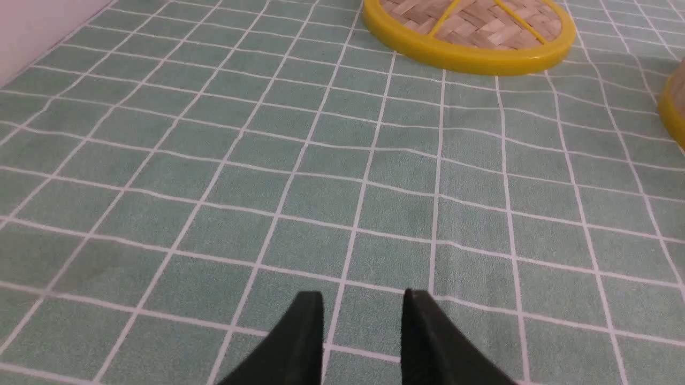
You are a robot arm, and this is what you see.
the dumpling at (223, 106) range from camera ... can't see any dumpling
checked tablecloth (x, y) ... (321, 187)
